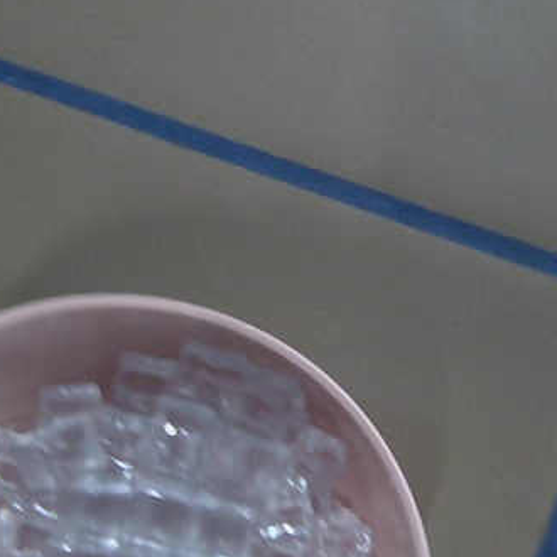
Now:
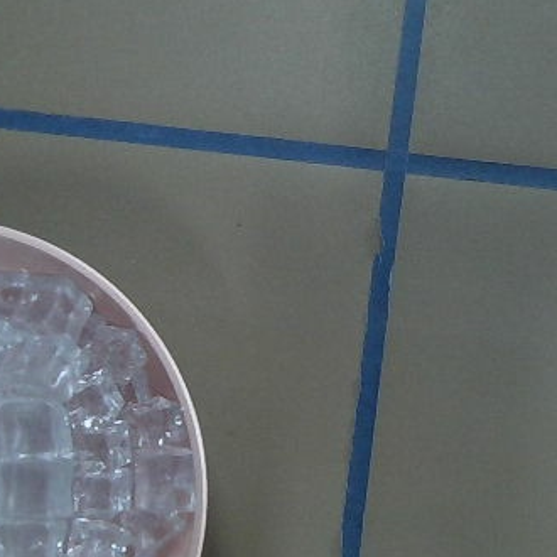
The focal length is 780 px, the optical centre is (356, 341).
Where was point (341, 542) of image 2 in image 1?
out of view
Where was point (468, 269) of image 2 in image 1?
out of view
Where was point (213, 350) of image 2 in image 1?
[396, 455]
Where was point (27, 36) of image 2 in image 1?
[266, 59]
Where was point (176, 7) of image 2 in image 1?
[438, 65]
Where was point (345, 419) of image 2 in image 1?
out of view
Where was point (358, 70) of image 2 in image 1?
out of view
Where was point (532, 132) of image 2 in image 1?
out of view
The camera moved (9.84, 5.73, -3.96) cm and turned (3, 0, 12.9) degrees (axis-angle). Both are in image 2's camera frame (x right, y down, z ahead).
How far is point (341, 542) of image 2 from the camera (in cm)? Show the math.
In image 1: out of view, so can't triangulate
Depth by eye ≈ 36.9 cm
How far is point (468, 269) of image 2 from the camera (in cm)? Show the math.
In image 1: out of view, so can't triangulate
Depth by eye ≈ 37.4 cm
